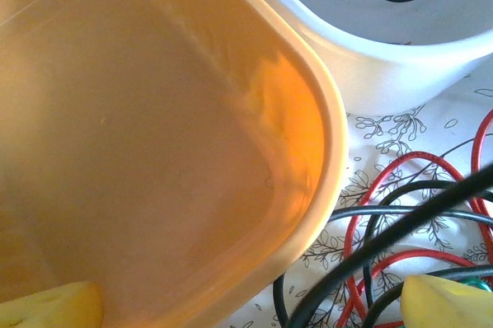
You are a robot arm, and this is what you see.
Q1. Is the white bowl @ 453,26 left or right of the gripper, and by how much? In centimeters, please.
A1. right by 10.5

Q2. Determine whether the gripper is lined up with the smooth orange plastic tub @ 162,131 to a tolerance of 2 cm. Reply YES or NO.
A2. NO

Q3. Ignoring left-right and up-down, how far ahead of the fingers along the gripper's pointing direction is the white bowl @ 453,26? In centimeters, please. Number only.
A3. 11.2

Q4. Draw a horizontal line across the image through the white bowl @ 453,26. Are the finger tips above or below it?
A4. below

